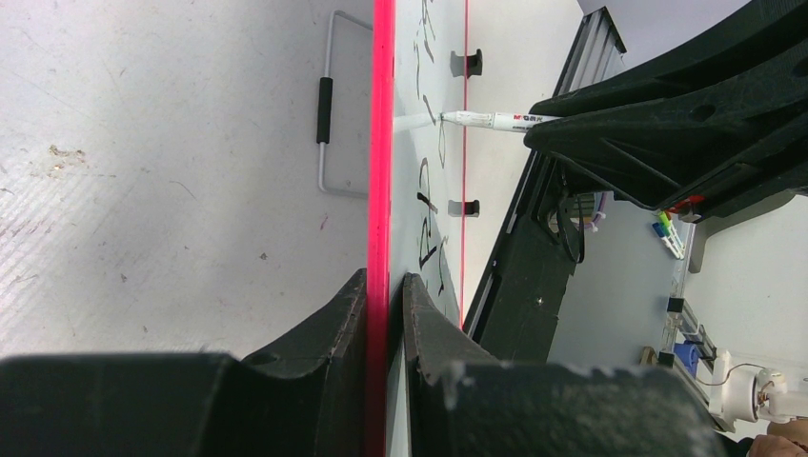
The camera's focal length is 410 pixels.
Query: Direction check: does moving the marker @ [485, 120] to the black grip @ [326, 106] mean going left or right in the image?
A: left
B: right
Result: A: left
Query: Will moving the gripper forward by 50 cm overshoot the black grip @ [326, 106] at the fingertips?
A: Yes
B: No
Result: A: Yes
